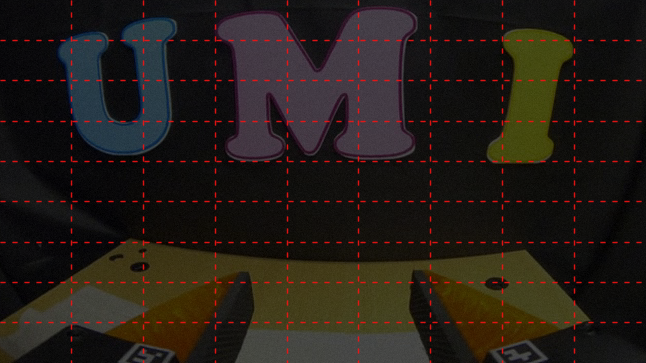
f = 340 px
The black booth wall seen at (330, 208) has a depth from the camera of 68.2 cm.
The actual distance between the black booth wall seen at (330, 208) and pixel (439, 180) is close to 23.4 cm.
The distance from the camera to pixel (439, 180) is 64.1 cm.
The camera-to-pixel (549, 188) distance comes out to 64.7 cm.
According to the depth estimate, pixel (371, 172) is 63.4 cm from the camera.
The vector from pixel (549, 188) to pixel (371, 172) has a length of 44.2 cm.
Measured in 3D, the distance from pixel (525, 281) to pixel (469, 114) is 45.4 cm.
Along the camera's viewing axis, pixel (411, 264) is 76.5 cm out.
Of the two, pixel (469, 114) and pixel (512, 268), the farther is pixel (512, 268).
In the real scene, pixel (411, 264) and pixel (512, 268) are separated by 25.5 cm, point to point.
